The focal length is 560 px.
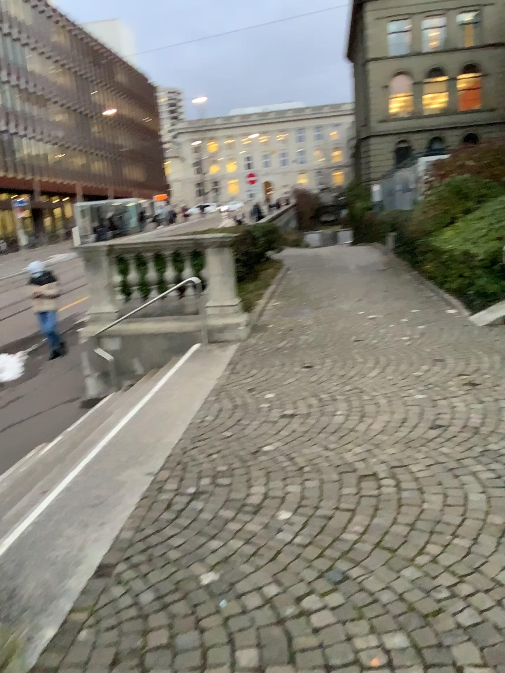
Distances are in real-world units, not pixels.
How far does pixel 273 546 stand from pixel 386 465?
1.03 m

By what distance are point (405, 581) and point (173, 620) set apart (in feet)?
3.20

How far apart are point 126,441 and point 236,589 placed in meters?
2.04

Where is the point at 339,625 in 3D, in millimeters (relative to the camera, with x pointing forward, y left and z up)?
(2133, -337, -1138)

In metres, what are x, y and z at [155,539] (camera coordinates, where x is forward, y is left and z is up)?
(2.89, 0.50, -1.09)

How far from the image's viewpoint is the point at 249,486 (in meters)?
3.35

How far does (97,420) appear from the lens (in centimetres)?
488

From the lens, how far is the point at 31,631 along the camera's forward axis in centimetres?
222

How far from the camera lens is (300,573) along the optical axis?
2488mm

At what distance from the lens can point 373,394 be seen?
15.6 ft

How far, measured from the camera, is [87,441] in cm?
440

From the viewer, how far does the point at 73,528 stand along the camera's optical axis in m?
3.06

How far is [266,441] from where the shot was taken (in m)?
3.98

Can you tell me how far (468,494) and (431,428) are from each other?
0.97 meters

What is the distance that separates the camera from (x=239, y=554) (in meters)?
2.69

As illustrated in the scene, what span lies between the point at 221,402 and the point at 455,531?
2539 millimetres

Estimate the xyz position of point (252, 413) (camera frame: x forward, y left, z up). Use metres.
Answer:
(4.57, -0.01, -0.69)
